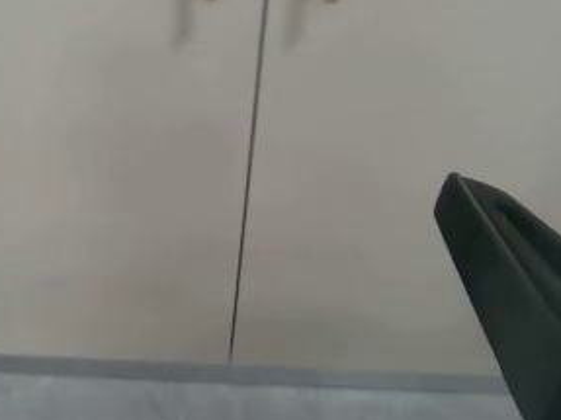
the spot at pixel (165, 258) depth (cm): 59.5
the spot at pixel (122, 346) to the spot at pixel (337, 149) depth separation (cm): 15.0
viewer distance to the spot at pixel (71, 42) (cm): 44.2
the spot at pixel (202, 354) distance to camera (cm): 69.8
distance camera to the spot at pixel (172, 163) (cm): 52.1
